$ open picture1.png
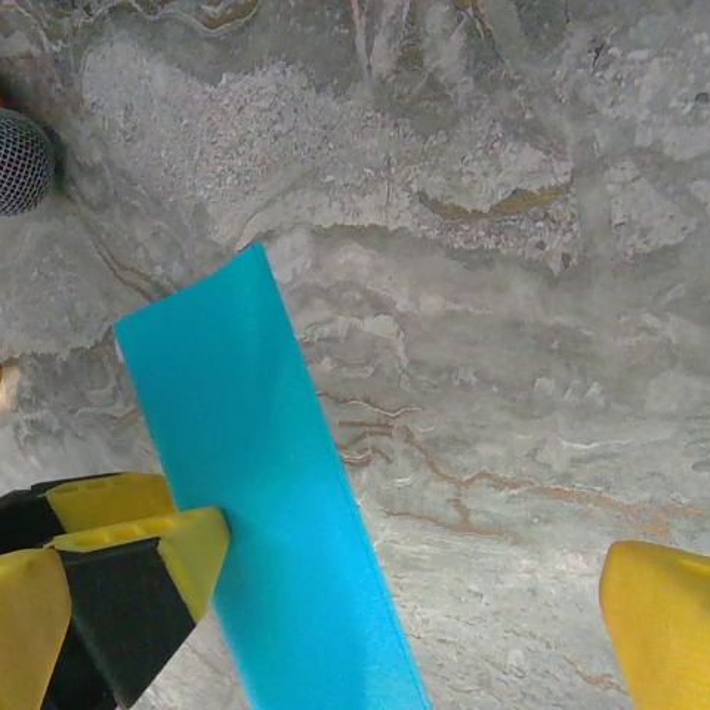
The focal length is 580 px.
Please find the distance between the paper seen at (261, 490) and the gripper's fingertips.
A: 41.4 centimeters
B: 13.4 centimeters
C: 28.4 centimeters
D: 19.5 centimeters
B
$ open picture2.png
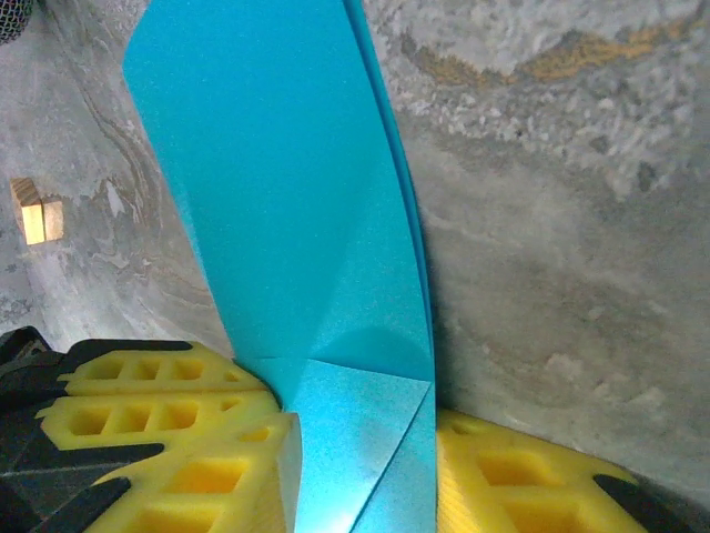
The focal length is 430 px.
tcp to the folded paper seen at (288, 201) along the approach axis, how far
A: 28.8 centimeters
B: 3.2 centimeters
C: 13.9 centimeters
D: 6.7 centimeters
B
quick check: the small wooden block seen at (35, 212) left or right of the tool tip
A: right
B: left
B
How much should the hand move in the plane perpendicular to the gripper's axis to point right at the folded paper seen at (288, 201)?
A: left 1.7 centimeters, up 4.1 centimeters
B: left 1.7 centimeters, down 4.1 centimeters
A
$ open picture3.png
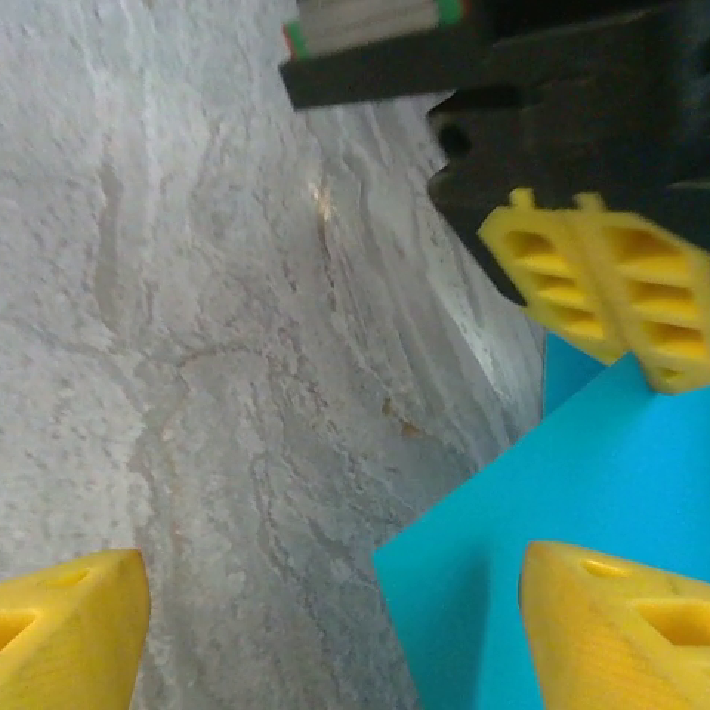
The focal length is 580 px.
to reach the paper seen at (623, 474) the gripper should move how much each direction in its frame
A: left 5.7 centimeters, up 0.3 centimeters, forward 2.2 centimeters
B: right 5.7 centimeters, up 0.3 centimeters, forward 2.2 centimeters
B
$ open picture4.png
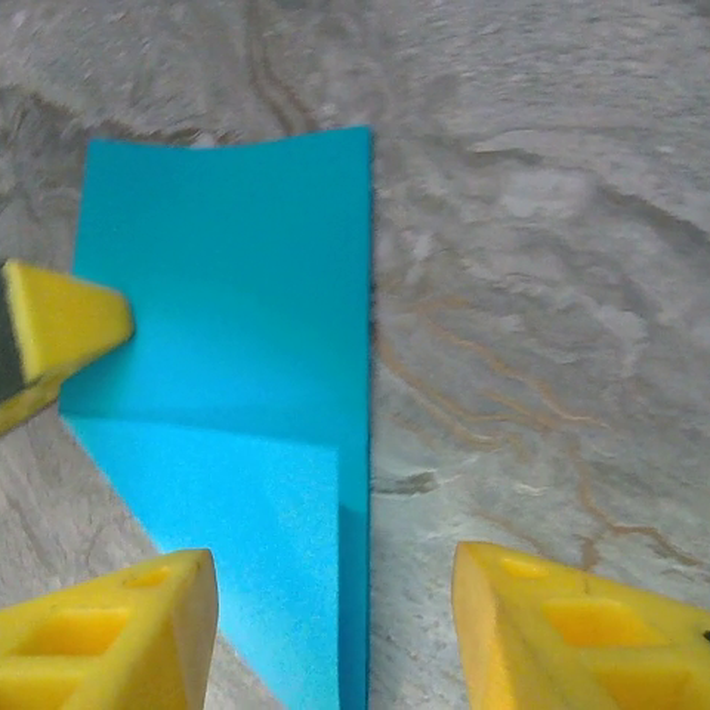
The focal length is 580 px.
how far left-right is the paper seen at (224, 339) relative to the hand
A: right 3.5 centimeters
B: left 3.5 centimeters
B
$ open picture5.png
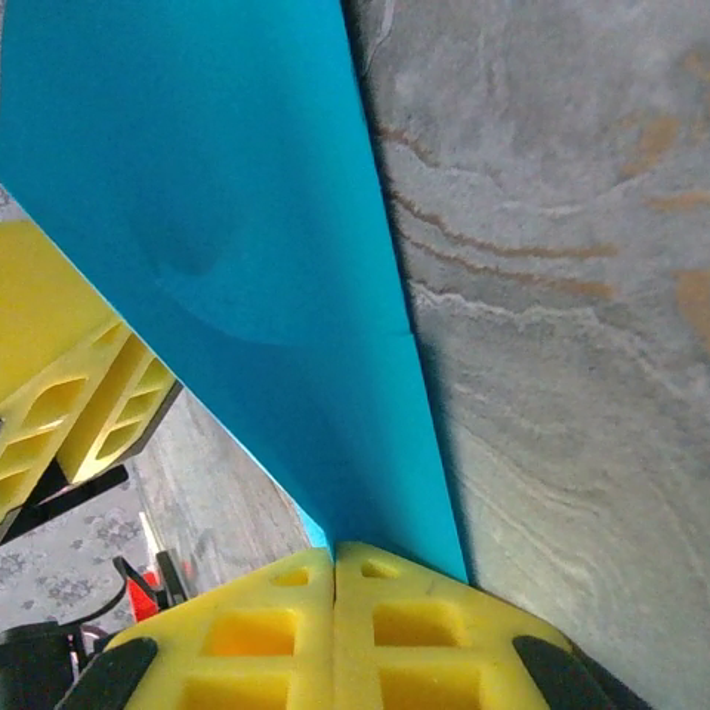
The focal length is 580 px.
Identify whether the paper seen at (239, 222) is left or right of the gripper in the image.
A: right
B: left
B
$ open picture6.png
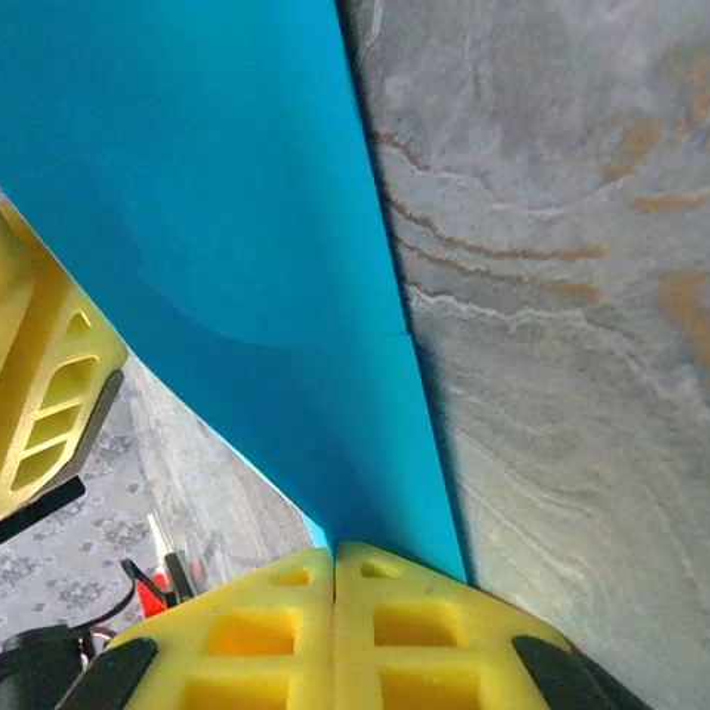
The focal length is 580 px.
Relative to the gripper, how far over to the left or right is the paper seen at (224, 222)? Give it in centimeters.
left 1.5 centimeters
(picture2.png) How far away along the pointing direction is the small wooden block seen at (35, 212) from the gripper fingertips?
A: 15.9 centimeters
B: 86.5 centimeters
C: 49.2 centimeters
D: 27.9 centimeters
D
